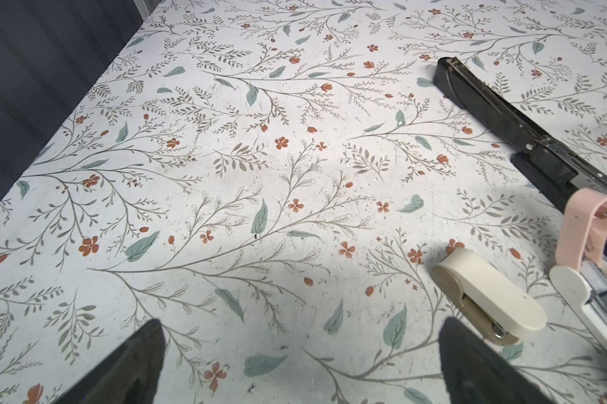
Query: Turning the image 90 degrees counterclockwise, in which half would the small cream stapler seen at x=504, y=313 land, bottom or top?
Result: top
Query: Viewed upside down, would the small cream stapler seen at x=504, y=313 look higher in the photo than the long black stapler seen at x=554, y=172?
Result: yes
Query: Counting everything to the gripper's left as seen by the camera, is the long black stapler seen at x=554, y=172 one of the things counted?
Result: no
